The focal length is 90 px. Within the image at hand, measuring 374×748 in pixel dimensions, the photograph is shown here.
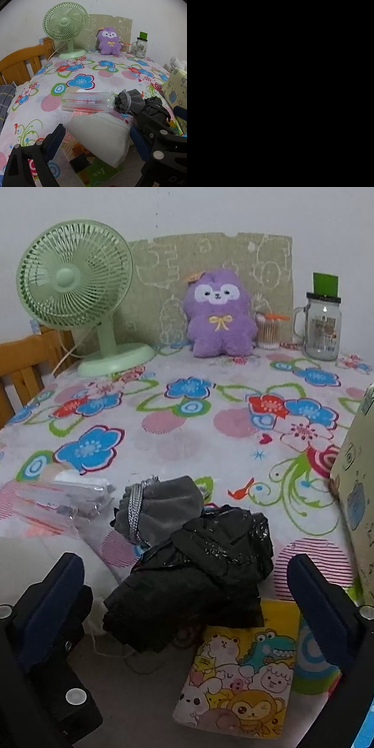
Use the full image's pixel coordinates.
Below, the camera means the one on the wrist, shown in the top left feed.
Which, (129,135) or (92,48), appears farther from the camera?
(92,48)

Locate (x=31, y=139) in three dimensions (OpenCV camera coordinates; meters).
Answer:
(-0.123, 0.085, 0.124)

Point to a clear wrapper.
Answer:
(87, 102)

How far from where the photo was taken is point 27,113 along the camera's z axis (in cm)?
17.1

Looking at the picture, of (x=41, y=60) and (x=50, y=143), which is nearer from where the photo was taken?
(x=50, y=143)

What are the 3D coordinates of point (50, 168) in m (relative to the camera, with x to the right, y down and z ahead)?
(-0.070, 0.114, 0.088)

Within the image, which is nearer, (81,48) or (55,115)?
(55,115)

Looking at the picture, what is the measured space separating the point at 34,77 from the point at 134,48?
1.958 feet

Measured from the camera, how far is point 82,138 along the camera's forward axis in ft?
0.318

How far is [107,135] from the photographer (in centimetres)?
9.5

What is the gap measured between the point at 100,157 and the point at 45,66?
1.486ft

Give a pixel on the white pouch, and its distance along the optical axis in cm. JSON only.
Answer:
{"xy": [100, 138], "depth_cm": 9.2}

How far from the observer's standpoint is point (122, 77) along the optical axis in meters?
0.285

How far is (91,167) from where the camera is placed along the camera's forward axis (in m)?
0.076

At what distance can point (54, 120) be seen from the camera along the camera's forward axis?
0.160 meters

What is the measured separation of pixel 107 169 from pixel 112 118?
0.075 meters

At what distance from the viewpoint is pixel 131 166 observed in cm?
9.1

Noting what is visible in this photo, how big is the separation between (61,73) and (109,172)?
1.069 ft

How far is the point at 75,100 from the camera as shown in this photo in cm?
16.4
